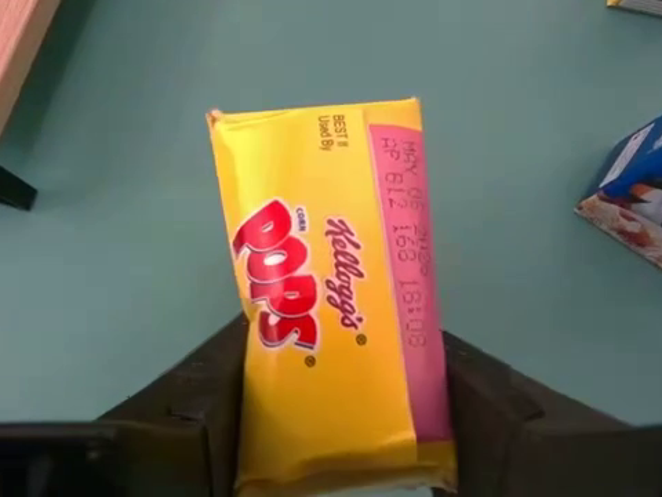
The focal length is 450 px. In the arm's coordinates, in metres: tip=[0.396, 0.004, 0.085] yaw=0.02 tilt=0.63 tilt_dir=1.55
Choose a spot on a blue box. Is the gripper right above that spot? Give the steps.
Blue box: at (653, 202)
Spot straight below the gripper: (329, 330)
Error right in the picture ≈ 0.135 m
Error up in the picture ≈ 0.054 m
Picture right, in the arm's axes = (cos(yaw), sin(yaw)) = (cos(0.02), sin(0.02)) = (1.000, 0.020)
Picture up, in the arm's axes = (-sin(yaw), cos(yaw)) = (-0.020, 1.000)
Move = error right × picture right + error up × picture up = 0.135 × (1.000, 0.020) + 0.054 × (-0.020, 1.000) = (0.134, 0.057) m
Target = tip + move = (0.396, 0.004) + (0.134, 0.057) = (0.530, 0.061) m
Length of the move = √(0.134² + 0.057²) = 0.146 m
Lined up (within 0.02 m)? 0.146 ≥ 0.02, so no
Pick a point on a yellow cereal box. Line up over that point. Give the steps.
Yellow cereal box: at (319, 164)
Spot straight below the gripper: (329, 330)
Error right in the picture ≈ -0.005 m
Error up in the picture ≈ 0.025 m
Picture right, in the arm's axes = (cos(yaw), sin(yaw)) = (cos(0.02), sin(0.02)) = (1.000, 0.020)
Picture up, in the arm's axes = (-sin(yaw), cos(yaw)) = (-0.020, 1.000)
Move = error right × picture right + error up × picture up = -0.005 × (1.000, 0.020) + 0.025 × (-0.020, 1.000) = (-0.005, 0.025) m
Target = tip + move = (0.396, 0.004) + (-0.005, 0.025) = (0.391, 0.029) m
Length of the move = √((-0.005)² + 0.025²) = 0.025 m
Lined up already (within 0.02 m)? 0.025 ≥ 0.02, so no
